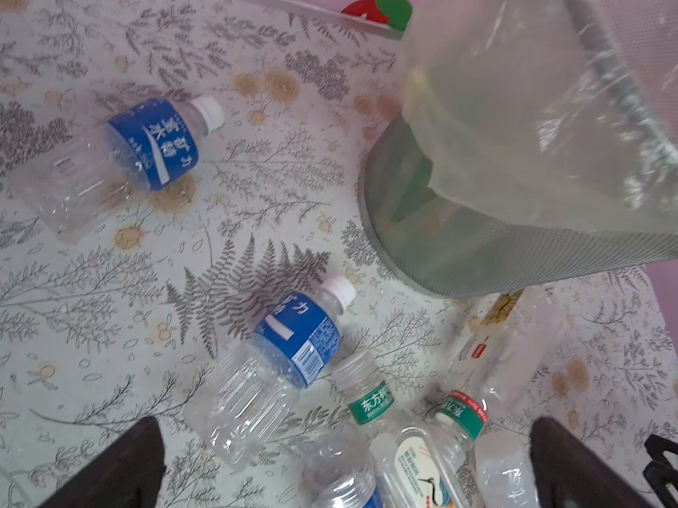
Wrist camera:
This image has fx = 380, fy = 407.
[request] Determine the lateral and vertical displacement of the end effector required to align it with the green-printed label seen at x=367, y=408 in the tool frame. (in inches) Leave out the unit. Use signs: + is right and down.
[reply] [0.7, 7.5]
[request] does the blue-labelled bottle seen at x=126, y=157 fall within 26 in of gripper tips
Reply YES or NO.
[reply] YES
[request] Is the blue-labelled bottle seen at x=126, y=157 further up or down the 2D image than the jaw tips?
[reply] up
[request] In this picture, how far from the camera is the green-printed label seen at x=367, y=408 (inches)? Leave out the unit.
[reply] 12.8
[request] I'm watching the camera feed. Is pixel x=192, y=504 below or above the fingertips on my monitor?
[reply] below
